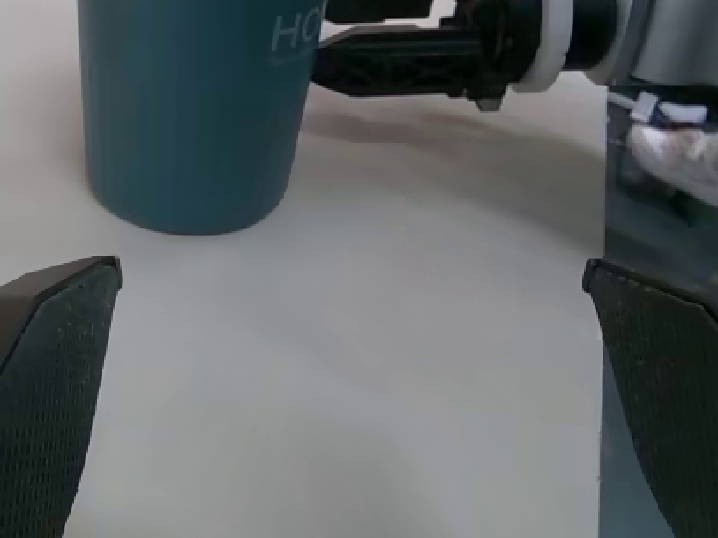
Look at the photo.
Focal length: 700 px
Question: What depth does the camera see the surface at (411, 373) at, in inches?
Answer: Roughly 8.3 in from the viewpoint.

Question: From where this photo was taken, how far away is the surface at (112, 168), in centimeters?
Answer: Estimated at 22.1 cm.

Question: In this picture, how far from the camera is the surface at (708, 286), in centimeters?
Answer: 8.5 cm or so.

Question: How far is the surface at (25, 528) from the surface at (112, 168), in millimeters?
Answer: Roughly 170 mm.

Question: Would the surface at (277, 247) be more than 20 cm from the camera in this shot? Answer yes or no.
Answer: Yes

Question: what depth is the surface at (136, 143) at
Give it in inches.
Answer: 8.3 in from the camera.

